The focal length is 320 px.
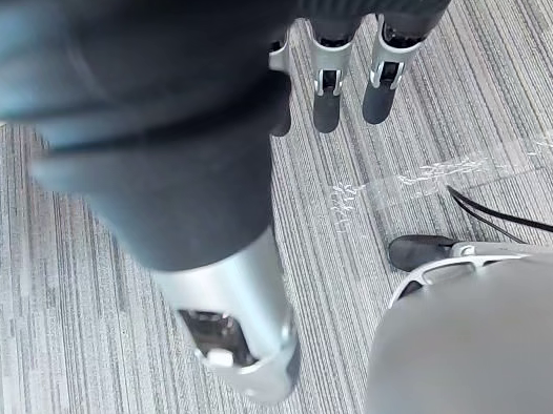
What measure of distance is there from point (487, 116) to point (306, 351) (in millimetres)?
547

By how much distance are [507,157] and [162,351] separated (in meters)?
0.806

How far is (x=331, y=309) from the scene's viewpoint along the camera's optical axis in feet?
2.003

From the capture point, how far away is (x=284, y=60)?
5.12 inches

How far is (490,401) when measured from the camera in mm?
141

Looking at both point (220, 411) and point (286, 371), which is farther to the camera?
point (220, 411)

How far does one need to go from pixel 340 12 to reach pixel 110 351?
932mm

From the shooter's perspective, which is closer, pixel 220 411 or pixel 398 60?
pixel 398 60

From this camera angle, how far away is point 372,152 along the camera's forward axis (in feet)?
2.026

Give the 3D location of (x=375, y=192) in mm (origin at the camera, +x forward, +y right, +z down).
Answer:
(606, 190, -28)

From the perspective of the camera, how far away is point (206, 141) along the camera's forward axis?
46 mm

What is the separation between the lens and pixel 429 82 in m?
0.595

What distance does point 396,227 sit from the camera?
0.583 meters

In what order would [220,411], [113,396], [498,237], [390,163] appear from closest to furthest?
[498,237] < [390,163] < [220,411] < [113,396]

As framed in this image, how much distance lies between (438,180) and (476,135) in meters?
0.102

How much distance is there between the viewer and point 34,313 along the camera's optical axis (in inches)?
36.80

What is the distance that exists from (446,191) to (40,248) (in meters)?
1.080

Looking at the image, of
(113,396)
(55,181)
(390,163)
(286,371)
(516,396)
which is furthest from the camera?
(113,396)

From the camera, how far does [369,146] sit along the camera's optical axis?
0.622 m

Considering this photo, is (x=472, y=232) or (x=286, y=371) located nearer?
(x=286, y=371)

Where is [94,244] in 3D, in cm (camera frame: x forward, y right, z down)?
(87.7, -48.5, 9.9)

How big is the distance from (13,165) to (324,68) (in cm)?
129.4

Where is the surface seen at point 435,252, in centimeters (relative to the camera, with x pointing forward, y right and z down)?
(53.2, 26.9, 7.7)
